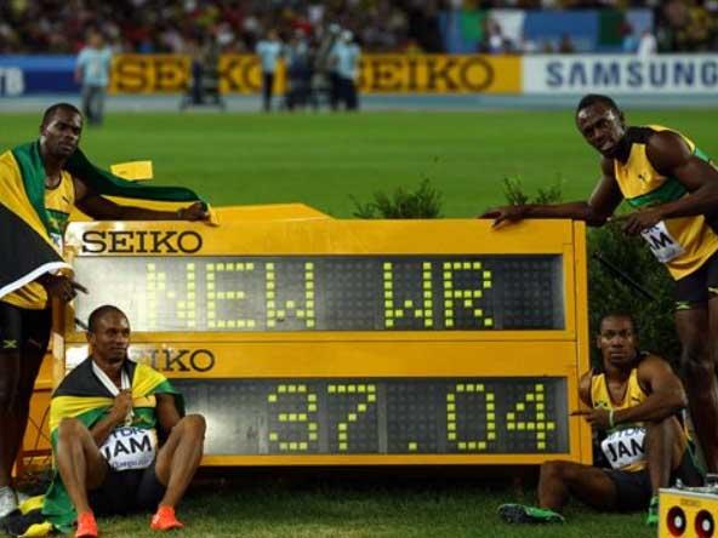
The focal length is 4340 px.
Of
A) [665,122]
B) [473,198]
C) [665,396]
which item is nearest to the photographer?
[665,396]

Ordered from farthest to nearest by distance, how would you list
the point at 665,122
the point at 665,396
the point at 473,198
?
the point at 665,122 → the point at 473,198 → the point at 665,396

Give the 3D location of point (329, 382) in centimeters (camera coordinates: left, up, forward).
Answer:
(14, -52, 1995)

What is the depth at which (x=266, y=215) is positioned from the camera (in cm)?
2208

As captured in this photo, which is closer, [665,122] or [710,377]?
[710,377]

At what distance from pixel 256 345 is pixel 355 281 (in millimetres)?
570

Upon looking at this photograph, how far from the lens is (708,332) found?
780 inches

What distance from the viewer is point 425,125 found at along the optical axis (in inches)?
3125

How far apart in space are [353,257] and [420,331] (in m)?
0.47

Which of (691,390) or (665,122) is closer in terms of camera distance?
(691,390)

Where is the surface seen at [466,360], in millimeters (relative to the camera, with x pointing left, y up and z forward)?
(-494, -421, 19985)

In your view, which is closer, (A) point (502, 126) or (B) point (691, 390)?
(B) point (691, 390)

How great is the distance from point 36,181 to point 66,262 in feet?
1.62

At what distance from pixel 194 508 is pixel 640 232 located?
240 cm

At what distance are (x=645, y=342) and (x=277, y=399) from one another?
416cm

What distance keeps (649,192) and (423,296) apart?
1157 millimetres

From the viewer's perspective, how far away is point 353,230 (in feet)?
66.0

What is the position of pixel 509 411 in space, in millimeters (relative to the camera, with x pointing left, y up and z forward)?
(-694, -655, 19969)

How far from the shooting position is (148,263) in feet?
66.1

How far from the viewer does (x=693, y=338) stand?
19.8m

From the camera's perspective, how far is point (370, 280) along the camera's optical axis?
20156mm

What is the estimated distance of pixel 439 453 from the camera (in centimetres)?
1992

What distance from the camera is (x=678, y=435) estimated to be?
63.7 ft
